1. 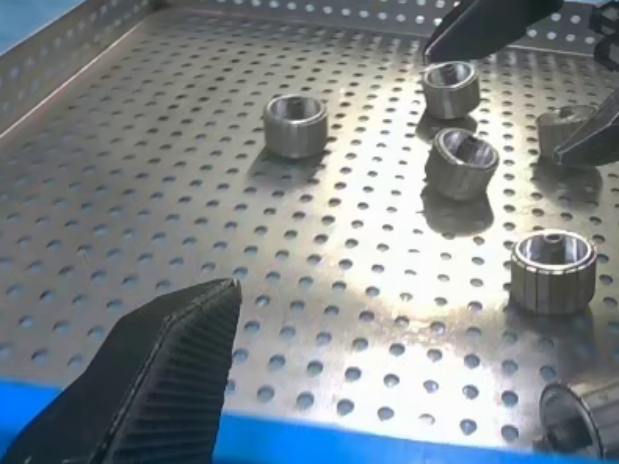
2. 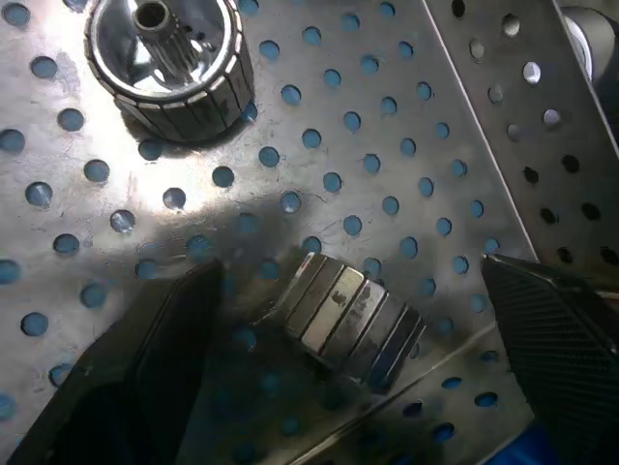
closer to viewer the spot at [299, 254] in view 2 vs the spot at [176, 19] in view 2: the spot at [176, 19] in view 2
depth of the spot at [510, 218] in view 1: 30.6 cm
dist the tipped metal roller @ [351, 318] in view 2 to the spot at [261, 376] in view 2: 3.3 cm
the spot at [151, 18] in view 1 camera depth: 52.7 cm
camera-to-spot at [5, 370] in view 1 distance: 24.4 cm
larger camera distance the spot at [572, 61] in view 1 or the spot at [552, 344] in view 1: the spot at [572, 61] in view 1
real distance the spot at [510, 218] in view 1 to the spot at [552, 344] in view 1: 8.3 cm
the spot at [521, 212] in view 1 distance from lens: 31.1 cm
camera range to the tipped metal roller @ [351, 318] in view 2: 9.8 cm
